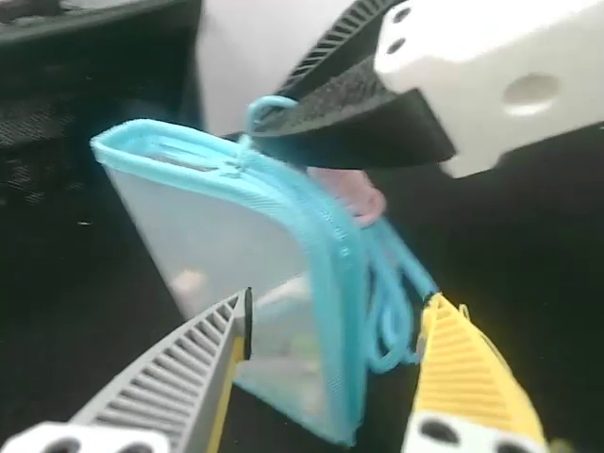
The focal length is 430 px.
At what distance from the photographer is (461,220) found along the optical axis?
1.589 ft

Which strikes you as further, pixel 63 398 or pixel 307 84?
pixel 63 398

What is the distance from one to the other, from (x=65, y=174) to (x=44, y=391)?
0.261m

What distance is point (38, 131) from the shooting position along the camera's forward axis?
0.455m

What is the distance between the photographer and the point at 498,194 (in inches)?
20.40

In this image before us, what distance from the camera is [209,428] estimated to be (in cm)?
9.2

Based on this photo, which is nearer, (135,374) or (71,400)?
(135,374)

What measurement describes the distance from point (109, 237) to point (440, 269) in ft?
1.194

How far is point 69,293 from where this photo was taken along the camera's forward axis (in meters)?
0.429

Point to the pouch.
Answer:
[217, 227]

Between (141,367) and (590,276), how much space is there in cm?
45.1

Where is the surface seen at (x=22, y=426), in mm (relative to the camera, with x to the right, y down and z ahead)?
(-203, 155, 323)

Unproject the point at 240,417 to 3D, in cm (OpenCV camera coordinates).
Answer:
(-3.7, 14.1, 31.0)

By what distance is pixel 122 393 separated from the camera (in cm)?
8.6

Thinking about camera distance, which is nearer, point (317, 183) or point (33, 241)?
point (317, 183)

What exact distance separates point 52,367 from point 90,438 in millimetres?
351

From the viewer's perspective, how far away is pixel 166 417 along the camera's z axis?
0.081 m

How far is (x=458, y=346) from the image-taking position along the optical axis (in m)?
0.109
